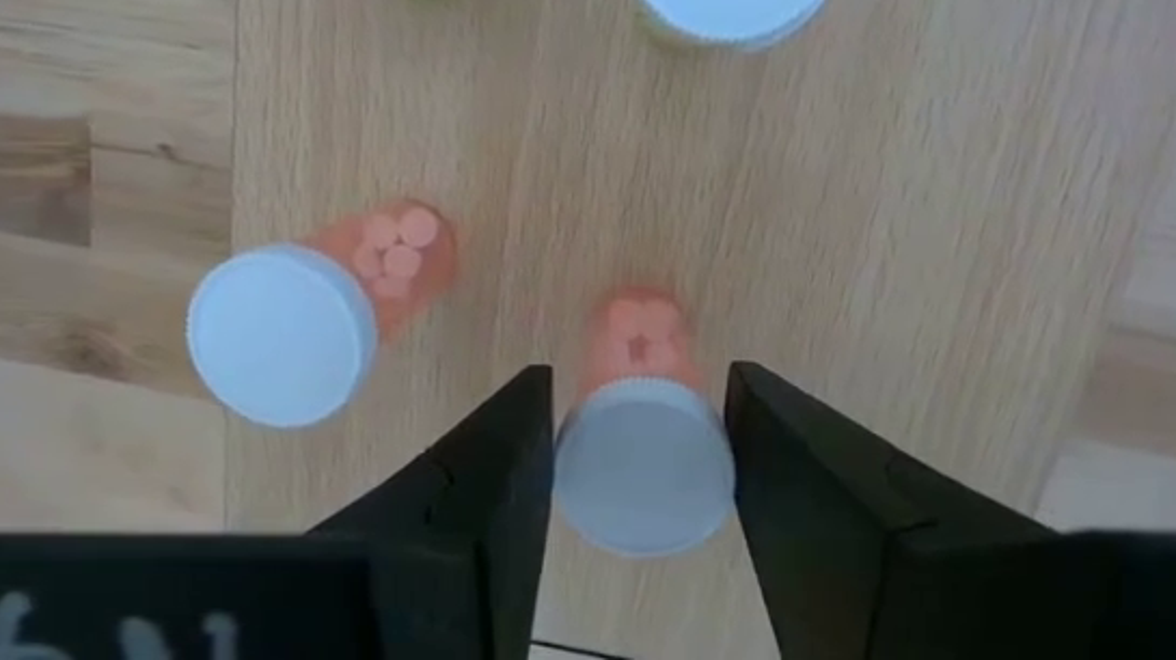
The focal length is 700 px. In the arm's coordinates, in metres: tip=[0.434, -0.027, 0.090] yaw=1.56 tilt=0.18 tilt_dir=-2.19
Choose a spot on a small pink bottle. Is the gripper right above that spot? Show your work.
Small pink bottle: at (635, 449)
Spot straight below the gripper: (639, 395)
Offset right in the picture ~ 0.000 m
Offset up in the picture ~ -0.003 m
Picture right, in the arm's axes = (cos(yaw), sin(yaw)) = (cos(1.56), sin(1.56)) = (0.011, 1.000)
Picture up, in the arm's axes = (-sin(yaw), cos(yaw)) = (-1.000, 0.011)
Move = offset right * picture right + offset up * picture up = 0.000 * (0.011, 1.000) + (-0.003) * (-1.000, 0.011) = (0.003, 0.000) m
Target = tip + move = (0.434, -0.027) + (0.003, 0.000) = (0.437, -0.027) m
Distance to move = sqrt(0.003**2 + 0.000**2) = 0.003 m
Lined up (within 0.02 m)? 0.003 < 0.02, so yes
